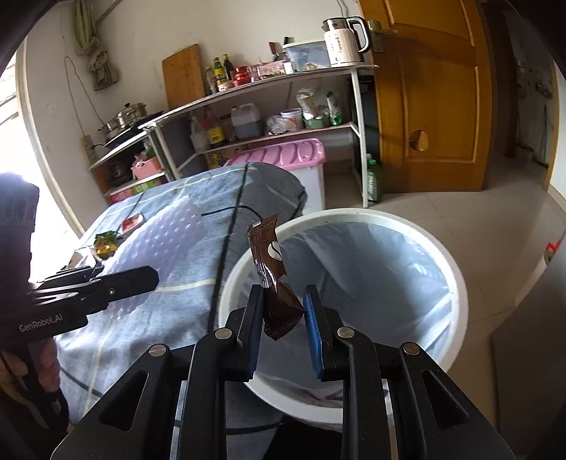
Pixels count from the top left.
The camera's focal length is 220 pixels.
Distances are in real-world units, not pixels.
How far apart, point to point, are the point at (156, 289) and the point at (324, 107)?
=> Around 46.8 inches, point to point.
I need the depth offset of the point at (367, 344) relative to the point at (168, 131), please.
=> Around -37.7 inches, I think.
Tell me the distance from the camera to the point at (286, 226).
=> 10.8 inches from the camera.
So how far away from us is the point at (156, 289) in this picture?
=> Looks like 9.4 inches.
